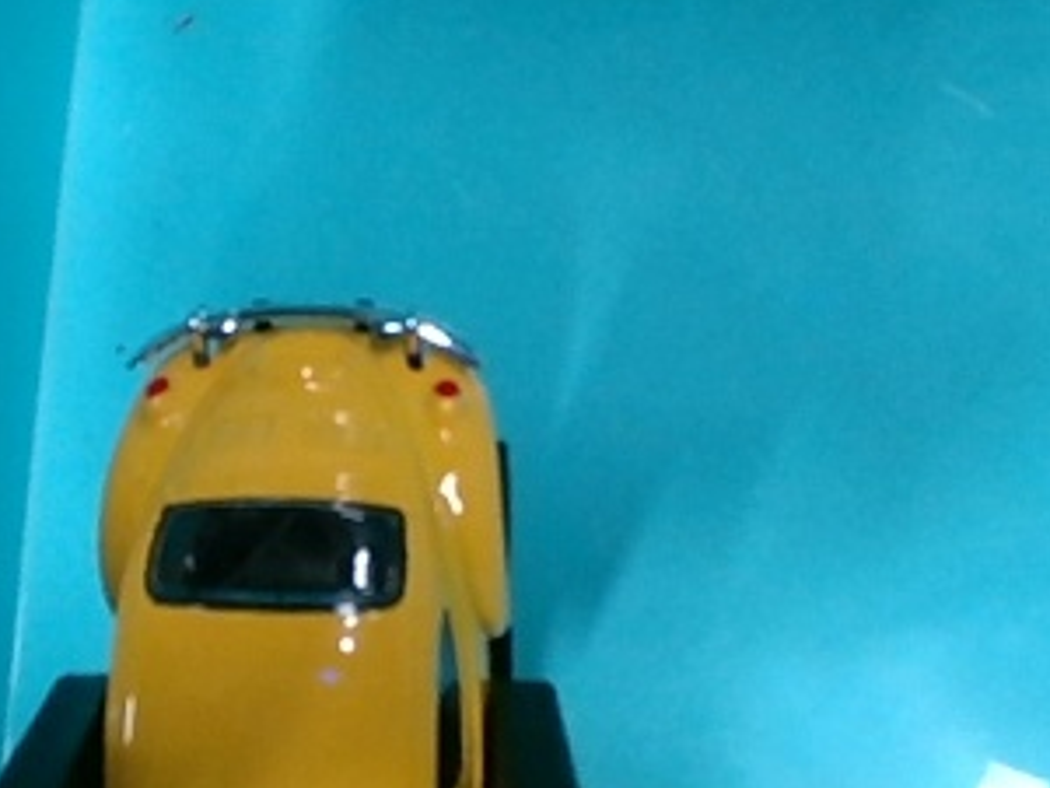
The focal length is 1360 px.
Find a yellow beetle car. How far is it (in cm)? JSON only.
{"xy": [302, 548], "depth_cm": 13.5}
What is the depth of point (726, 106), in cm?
17.5
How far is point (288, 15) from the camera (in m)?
0.20
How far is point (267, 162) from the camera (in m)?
0.20
